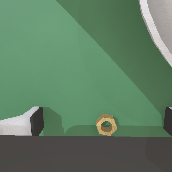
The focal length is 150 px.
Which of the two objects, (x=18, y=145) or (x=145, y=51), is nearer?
(x=18, y=145)

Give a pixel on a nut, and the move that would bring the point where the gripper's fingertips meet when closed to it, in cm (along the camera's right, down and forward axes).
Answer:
(108,129), offset (0.5, 1.1, 0.2)

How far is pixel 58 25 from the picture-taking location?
11.8 centimetres

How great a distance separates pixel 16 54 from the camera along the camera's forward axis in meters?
0.125

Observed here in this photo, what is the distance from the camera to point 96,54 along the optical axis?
4.75 inches

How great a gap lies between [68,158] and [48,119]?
0.288 ft

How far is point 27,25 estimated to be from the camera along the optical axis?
0.119 meters

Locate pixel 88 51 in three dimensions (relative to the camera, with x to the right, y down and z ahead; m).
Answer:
(0.002, -0.028, 0.121)

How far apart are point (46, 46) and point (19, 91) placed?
48 mm

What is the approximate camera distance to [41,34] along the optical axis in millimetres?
120

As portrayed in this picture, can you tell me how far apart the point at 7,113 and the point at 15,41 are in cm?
6.7

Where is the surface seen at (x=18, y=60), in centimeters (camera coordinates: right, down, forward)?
(-5.8, -2.2, 12.6)

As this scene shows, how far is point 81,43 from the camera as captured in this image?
119 millimetres

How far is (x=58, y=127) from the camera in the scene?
5.40 inches

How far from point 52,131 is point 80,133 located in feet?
0.089

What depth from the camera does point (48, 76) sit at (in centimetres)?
12.7
